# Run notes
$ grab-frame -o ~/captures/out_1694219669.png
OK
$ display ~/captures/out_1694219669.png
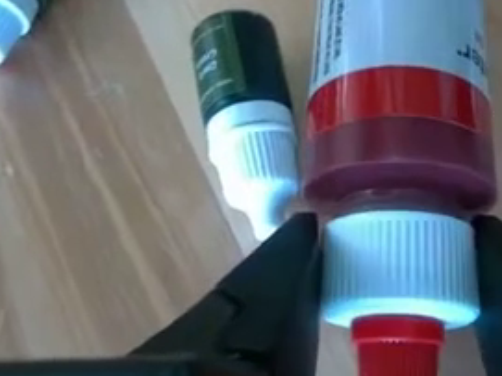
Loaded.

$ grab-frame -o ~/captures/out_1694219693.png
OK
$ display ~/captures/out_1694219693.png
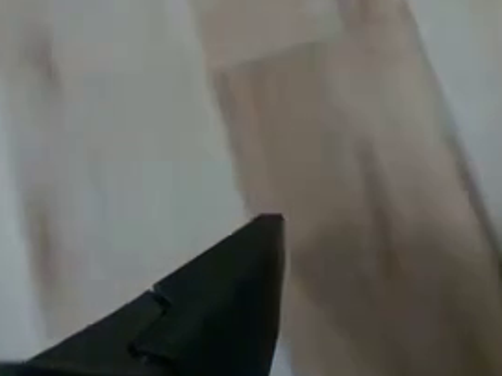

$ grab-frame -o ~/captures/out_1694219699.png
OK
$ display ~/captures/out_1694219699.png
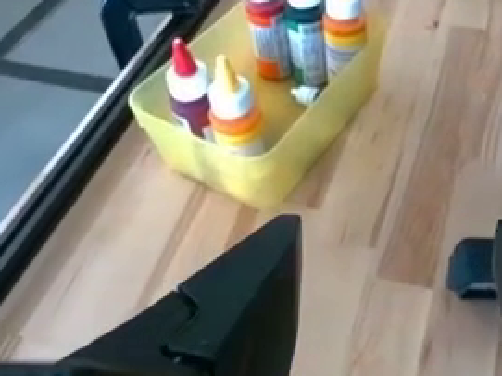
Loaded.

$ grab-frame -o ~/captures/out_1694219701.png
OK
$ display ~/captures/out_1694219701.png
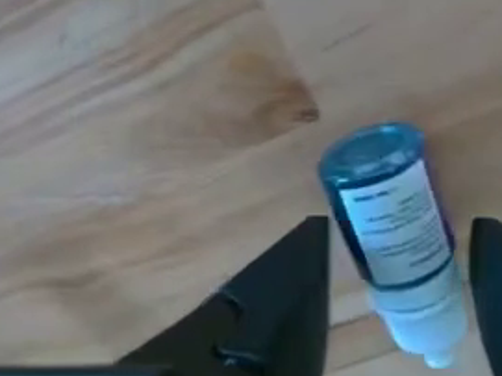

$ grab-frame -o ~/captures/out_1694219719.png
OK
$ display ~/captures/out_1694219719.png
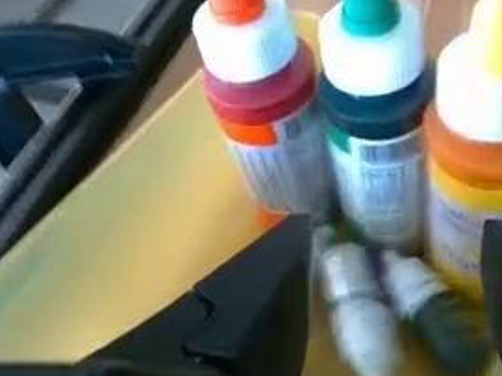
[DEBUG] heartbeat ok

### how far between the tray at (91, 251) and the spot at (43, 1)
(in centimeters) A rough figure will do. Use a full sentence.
The estimated distance from the spot at (43, 1) to the tray at (91, 251) is 213 centimeters.

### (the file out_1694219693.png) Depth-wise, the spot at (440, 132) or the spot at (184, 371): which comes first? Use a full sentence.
Of the spot at (184, 371) and the spot at (440, 132), the one nearer the lens is the spot at (184, 371).

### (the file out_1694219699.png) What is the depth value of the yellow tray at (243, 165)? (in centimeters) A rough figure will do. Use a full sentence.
The yellow tray at (243, 165) has a depth from the camera of 41 centimeters.

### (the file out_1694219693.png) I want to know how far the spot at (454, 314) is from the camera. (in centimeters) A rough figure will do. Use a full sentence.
Seen from the camera, the spot at (454, 314) lies at a depth of 11 centimeters.

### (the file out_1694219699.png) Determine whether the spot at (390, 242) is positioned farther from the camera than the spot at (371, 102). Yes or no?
no

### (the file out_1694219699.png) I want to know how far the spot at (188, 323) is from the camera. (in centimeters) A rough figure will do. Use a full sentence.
In camera coordinates, the spot at (188, 323) has a depth of 7 centimeters.

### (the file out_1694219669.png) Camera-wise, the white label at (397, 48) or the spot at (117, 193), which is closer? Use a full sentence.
From the camera's viewpoint, the closer of the white label at (397, 48) and the spot at (117, 193) is the white label at (397, 48).

